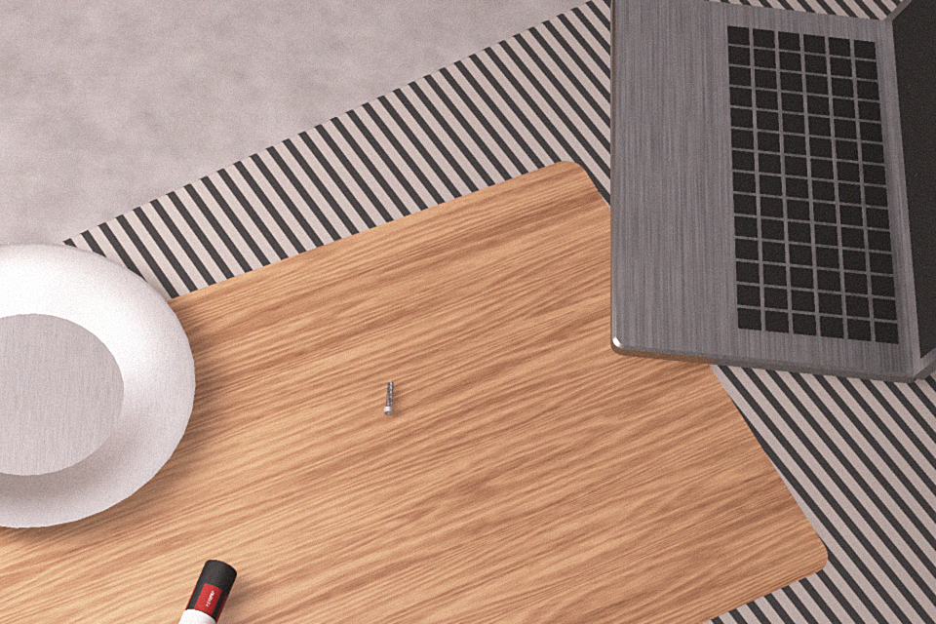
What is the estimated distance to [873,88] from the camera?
1.69m

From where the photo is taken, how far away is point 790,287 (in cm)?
158.6

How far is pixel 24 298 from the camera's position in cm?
150.7

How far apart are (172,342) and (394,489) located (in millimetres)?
172

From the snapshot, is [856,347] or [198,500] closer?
[198,500]

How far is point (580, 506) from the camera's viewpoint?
1487mm

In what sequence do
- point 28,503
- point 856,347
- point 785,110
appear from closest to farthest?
point 28,503 < point 856,347 < point 785,110

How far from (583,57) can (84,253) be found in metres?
0.40

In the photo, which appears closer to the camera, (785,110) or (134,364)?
(134,364)

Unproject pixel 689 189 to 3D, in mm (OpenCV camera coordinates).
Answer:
(155, -86, 1620)

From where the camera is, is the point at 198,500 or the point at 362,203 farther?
the point at 362,203

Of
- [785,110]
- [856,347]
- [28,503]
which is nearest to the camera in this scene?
[28,503]

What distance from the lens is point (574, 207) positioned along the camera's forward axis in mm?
1613

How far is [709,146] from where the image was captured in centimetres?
164.2

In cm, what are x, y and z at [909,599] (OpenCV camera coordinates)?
(28.2, 18.4, 148.2)

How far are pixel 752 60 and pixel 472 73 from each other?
0.21 m

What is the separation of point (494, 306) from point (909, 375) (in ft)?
0.93

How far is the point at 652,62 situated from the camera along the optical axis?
1.68 meters

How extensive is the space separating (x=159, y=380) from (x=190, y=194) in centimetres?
15.7

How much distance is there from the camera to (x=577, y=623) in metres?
1.44

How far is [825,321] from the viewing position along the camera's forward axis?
1.57 m

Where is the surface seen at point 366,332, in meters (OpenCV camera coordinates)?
(-0.068, 0.014, 1.536)

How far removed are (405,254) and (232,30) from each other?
1.11 meters
